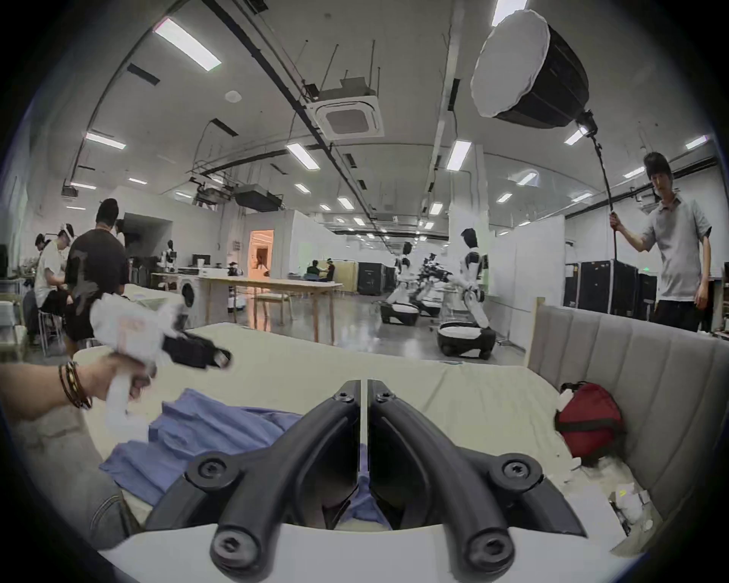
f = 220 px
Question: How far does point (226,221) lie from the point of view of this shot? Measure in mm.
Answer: Roughly 6806 mm.

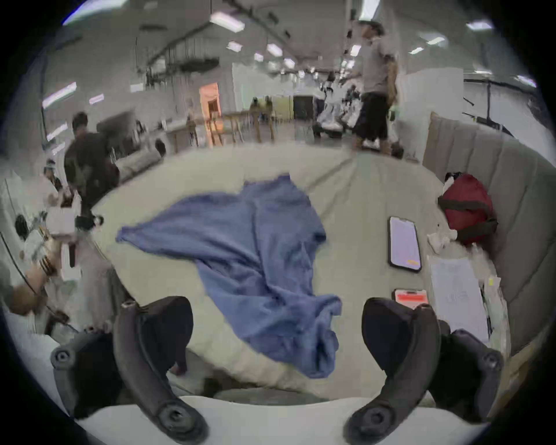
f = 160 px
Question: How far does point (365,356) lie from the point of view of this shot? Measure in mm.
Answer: Roughly 154 mm.

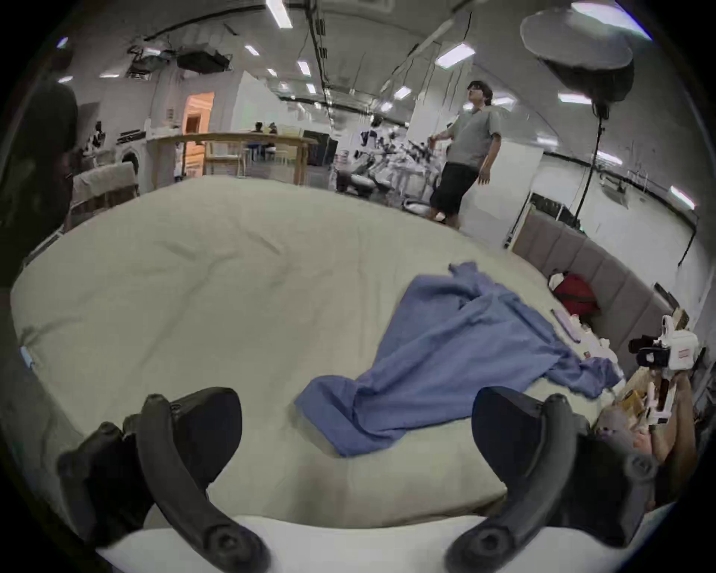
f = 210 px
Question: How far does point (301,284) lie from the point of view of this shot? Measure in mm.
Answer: Roughly 306 mm.

